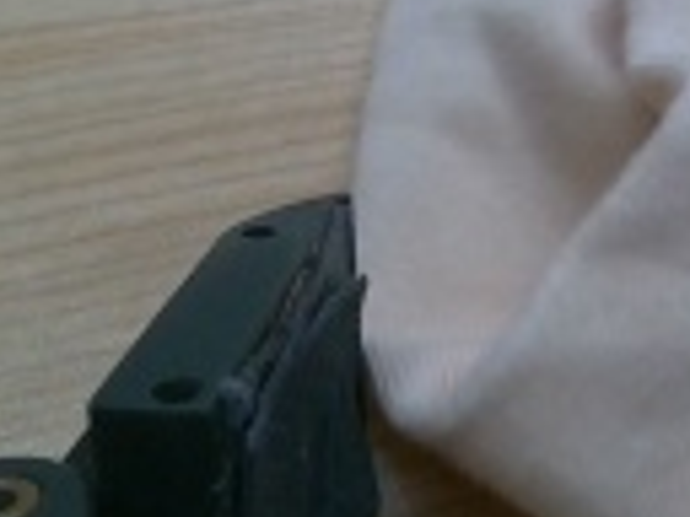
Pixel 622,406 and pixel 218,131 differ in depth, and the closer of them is pixel 622,406.
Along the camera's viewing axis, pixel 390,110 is 0.104 metres out.
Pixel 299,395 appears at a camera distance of 0.076 metres.
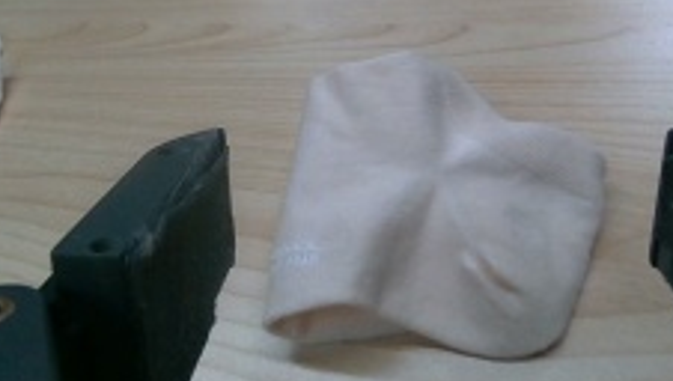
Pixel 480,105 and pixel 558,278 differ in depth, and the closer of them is pixel 558,278.
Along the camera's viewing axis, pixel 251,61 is 0.289 metres out.
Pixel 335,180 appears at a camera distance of 0.191 metres.
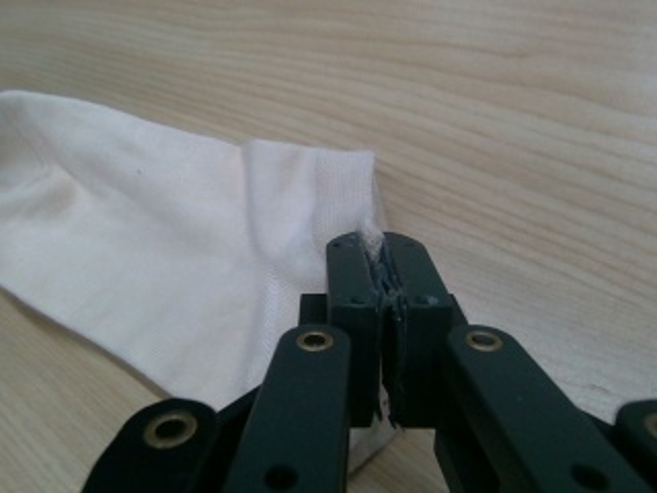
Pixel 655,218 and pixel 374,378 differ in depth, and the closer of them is pixel 374,378.
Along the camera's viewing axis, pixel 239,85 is 0.208 metres out.
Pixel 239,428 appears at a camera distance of 0.063 metres.
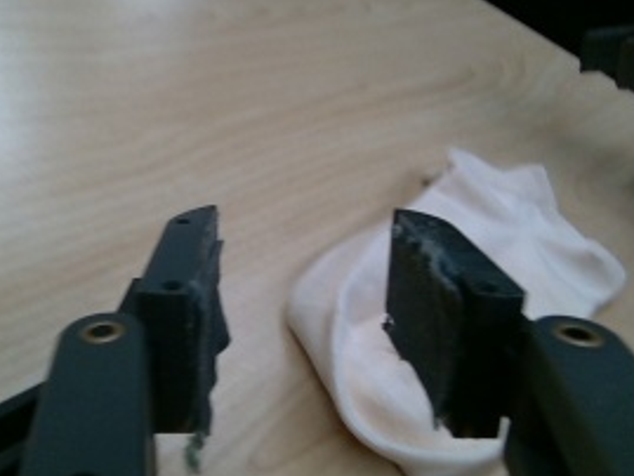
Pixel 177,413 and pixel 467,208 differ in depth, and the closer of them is pixel 177,413.
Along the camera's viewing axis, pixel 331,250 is 0.196 metres out.
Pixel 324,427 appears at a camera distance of 0.143 metres.
